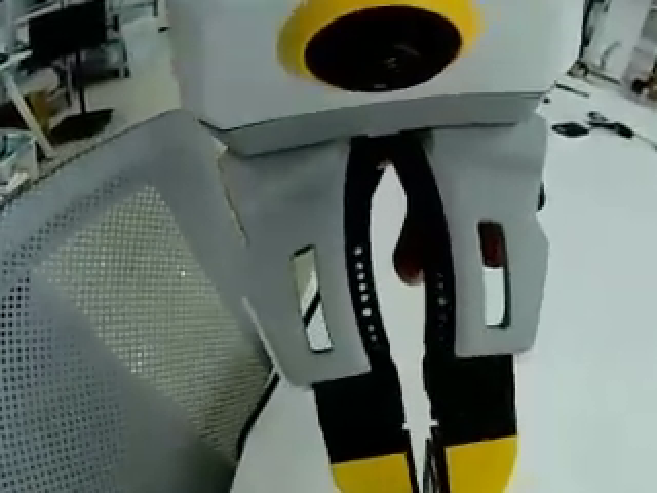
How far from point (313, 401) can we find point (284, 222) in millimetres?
180

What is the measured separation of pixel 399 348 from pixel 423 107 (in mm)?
231

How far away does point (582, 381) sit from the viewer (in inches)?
10.81

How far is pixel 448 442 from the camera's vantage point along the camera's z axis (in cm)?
10.6

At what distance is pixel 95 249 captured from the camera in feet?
0.698

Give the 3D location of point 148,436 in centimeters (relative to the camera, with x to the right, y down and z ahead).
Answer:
(-10.6, 9.8, 21.3)

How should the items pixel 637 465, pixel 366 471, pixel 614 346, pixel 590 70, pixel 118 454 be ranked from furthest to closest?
pixel 590 70, pixel 614 346, pixel 637 465, pixel 118 454, pixel 366 471

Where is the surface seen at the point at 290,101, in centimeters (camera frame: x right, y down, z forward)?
(-0.8, -2.6, 7.4)

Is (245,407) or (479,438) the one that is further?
(245,407)

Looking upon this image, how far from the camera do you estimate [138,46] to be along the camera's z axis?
12.937 feet

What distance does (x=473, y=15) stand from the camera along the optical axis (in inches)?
2.26

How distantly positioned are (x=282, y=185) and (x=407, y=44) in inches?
2.02

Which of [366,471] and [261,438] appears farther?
[261,438]

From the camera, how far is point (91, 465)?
7.02 inches

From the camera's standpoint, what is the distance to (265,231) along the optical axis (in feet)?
0.348

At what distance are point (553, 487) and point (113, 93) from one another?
3902mm

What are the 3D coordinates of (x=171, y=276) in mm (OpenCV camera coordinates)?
(-96, 14, 253)

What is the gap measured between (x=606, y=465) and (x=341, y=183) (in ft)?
0.866

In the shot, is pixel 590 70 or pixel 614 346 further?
pixel 590 70

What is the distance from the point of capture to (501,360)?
105mm

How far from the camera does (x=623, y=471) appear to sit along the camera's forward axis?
212mm

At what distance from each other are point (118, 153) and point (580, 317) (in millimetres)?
374

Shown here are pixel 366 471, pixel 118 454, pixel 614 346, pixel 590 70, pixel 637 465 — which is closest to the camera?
pixel 366 471
